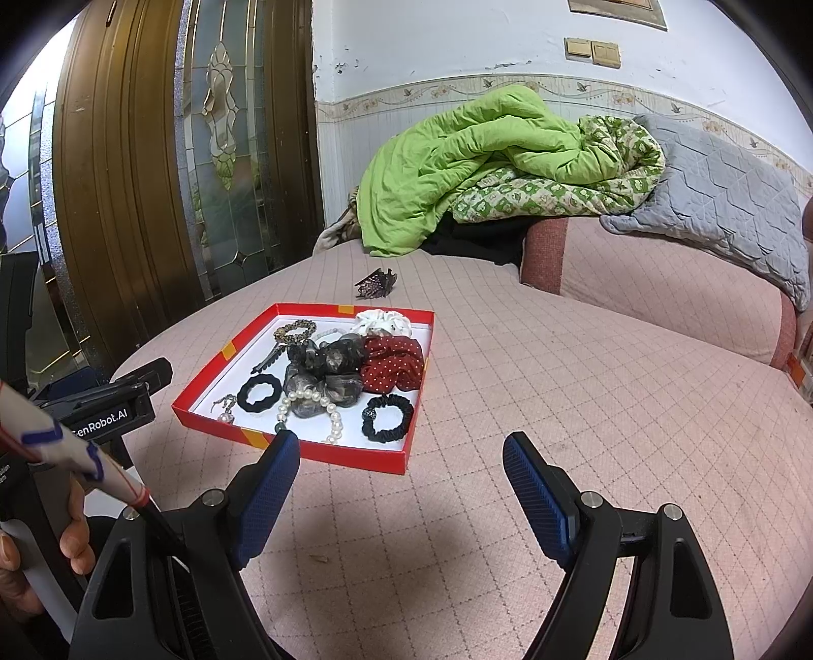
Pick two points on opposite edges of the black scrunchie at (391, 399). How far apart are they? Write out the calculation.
Physical span ~ 4.6 cm
Opposite edges: (363, 410), (409, 425)
Span in the image = sqrt((409 - 363)**2 + (425 - 410)**2) = 48 px
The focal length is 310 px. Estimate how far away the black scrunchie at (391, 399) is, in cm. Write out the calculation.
Distance = focal length * physical span / span in the image = 310 * 4.6 / 48 = 29.7 cm
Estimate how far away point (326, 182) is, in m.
1.132
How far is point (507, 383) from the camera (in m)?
0.357
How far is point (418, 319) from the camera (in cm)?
45.6
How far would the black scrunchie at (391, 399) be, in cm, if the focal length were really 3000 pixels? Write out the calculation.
Distance = focal length * physical span / span in the image = 3000 * 4.6 / 48 = 287.5 cm
